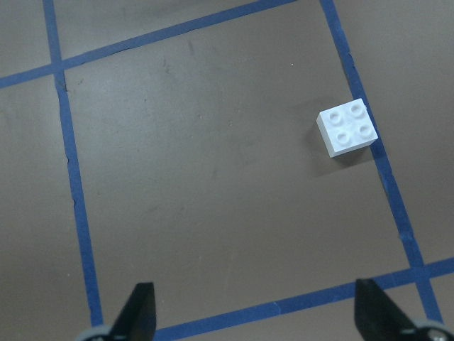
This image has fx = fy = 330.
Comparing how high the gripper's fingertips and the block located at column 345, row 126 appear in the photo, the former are lower.
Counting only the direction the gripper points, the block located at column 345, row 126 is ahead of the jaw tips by 8 cm.
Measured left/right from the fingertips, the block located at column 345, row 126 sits 7 cm right.
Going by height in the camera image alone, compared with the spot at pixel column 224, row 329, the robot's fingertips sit higher.
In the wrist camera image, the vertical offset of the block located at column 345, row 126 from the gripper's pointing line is 8 cm up.
